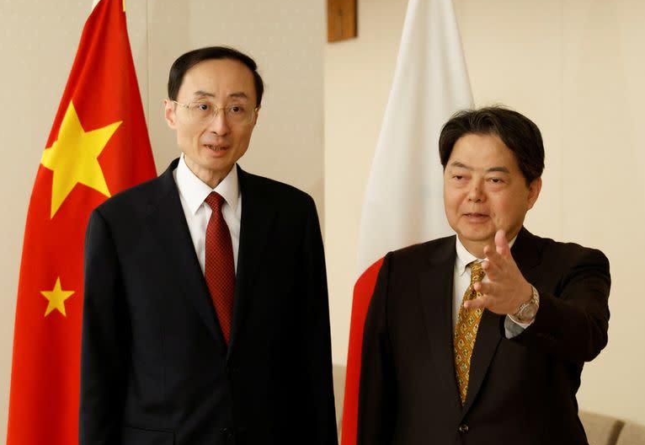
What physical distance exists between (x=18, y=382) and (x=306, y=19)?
5.81 ft

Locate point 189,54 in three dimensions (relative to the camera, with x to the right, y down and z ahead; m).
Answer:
(-0.34, -0.43, 1.95)

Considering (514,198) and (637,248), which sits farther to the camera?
(637,248)

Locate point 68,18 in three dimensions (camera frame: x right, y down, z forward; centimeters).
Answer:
(-96, -77, 287)

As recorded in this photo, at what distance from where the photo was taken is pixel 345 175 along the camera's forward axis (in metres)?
4.78

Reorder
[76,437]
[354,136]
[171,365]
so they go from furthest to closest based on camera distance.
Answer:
[354,136] > [76,437] > [171,365]

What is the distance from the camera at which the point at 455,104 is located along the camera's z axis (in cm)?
265

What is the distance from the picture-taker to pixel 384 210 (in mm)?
2645

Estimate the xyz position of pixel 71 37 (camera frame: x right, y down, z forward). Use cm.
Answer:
(-95, -70, 287)

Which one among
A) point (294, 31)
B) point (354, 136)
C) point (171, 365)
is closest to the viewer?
point (171, 365)

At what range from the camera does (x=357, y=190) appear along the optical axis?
4703mm

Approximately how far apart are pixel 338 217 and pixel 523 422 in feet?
10.3

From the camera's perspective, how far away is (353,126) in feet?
15.5

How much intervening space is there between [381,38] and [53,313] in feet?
8.92

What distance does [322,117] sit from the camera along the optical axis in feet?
10.4

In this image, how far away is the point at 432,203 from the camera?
8.70 ft

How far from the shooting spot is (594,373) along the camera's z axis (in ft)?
11.5

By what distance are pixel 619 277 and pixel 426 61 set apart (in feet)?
4.67

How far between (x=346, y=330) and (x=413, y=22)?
2.54 m

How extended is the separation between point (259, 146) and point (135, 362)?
1432 millimetres

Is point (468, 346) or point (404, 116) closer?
point (468, 346)

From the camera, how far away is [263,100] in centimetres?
308
